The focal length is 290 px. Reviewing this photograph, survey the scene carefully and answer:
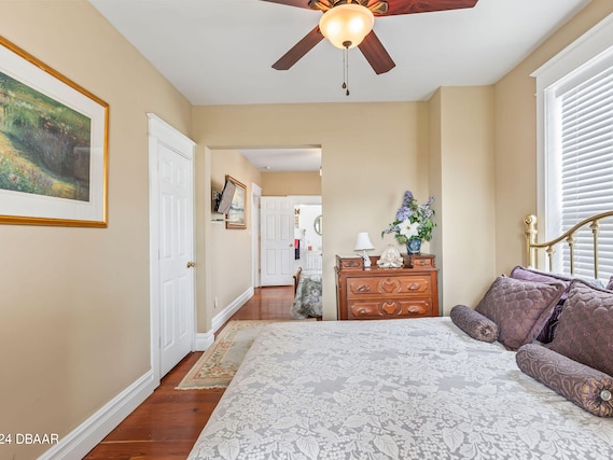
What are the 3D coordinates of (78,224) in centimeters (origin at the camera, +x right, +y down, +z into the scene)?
(-129, -3, 172)

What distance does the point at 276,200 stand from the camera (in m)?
6.47

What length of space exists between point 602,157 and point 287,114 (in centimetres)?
262

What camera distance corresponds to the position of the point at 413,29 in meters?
1.99

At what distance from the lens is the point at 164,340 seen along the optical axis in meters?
2.67

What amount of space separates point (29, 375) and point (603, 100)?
11.2 ft

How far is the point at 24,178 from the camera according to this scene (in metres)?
1.42

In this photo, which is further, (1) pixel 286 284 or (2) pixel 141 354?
(1) pixel 286 284

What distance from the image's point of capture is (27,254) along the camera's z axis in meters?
1.45

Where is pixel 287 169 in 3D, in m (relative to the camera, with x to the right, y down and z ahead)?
(-0.40, -1.29, 6.30)

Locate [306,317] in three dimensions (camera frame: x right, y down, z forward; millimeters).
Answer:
(8, 1212, 4101)

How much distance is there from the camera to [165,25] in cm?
201

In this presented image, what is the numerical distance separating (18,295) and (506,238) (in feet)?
11.0

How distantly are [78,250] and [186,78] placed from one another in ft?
5.90

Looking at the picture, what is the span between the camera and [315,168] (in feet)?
20.3

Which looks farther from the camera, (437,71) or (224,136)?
(224,136)

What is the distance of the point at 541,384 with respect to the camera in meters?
1.13

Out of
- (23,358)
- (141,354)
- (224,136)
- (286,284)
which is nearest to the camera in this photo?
(23,358)

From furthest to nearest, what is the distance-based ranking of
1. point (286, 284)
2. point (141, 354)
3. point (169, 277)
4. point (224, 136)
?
point (286, 284), point (224, 136), point (169, 277), point (141, 354)

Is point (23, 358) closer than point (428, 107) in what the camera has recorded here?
Yes

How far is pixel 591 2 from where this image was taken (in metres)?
1.72

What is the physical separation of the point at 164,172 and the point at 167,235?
56cm

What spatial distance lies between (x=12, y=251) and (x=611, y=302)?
2.57 m
